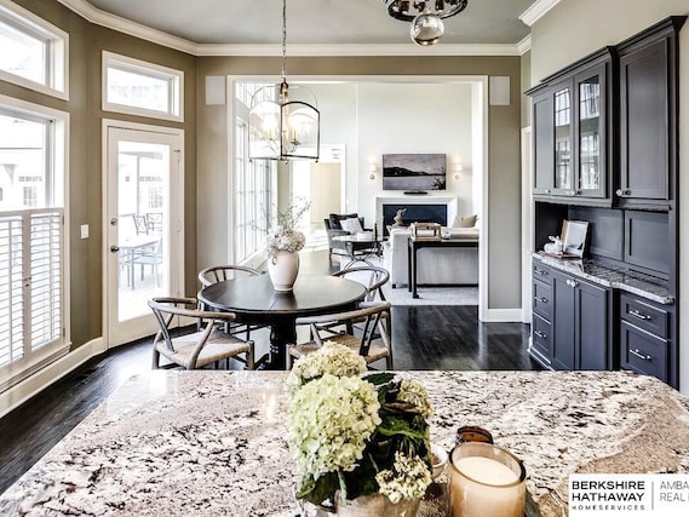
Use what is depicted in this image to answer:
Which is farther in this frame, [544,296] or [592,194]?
[544,296]

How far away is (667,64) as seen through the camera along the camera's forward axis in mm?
2753

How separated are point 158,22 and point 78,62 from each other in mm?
927

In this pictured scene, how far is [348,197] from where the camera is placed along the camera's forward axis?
12.8m

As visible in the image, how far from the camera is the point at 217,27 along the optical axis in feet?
16.9

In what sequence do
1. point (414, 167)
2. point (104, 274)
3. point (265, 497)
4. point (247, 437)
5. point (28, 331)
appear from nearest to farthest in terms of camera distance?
point (265, 497) → point (247, 437) → point (28, 331) → point (104, 274) → point (414, 167)

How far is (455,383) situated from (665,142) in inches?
85.0

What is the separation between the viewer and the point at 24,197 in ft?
12.7

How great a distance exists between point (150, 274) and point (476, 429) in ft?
16.8

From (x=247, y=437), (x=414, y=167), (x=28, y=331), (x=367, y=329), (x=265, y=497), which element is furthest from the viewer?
(x=414, y=167)

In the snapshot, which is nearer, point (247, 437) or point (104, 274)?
point (247, 437)

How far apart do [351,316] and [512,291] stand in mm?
3633

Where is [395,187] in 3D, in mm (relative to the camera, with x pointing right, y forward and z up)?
(1248, 12566, 1751)

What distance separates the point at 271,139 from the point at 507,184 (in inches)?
130

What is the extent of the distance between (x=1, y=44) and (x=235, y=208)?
2.80 m

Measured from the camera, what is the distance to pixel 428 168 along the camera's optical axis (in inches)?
494

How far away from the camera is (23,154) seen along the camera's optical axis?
3866 millimetres

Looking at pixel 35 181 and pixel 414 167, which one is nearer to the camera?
pixel 35 181

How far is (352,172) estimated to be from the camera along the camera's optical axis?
1280cm

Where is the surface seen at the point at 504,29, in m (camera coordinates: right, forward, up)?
(1.65, 5.27, 2.36)

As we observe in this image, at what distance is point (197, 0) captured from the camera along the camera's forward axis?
447 centimetres

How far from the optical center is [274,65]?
5.79 meters

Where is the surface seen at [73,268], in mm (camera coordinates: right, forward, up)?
(-2369, 4489, -85)
